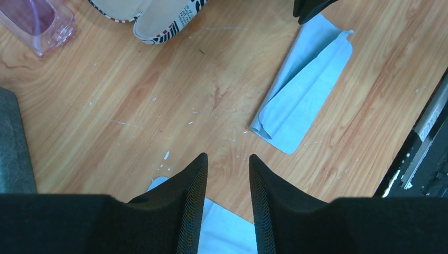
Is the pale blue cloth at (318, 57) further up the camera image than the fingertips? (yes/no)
Yes
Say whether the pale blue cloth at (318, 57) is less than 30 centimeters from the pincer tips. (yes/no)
Yes
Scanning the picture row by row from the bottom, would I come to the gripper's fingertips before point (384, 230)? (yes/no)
No
